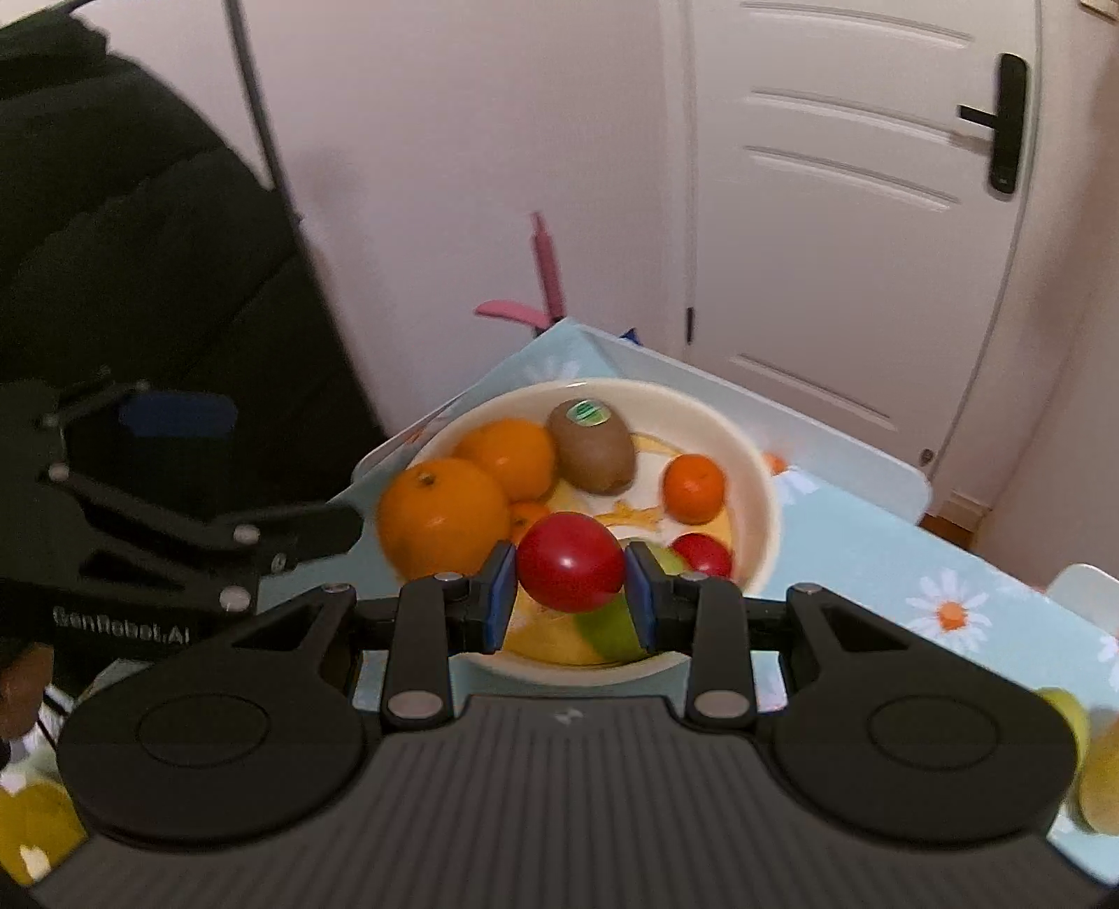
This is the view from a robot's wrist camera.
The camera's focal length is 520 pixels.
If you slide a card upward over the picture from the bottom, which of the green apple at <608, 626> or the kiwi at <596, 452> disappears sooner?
the green apple
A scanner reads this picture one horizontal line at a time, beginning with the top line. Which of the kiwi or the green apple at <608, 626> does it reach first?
the kiwi
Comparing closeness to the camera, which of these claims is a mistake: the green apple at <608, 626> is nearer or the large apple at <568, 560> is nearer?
the green apple is nearer
